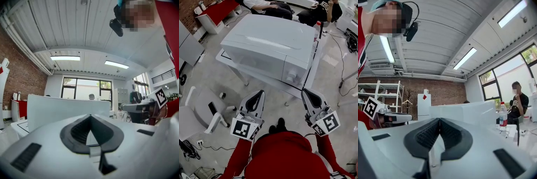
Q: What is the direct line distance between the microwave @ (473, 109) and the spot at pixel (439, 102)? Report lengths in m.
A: 2.78 m
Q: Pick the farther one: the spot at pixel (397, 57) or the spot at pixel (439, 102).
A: The spot at pixel (439, 102)
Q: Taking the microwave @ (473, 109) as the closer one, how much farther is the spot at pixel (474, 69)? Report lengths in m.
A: 2.95 m
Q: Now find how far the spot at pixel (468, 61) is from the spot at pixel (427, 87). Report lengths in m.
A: 2.37 m
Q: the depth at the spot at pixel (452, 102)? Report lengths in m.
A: 3.17 m
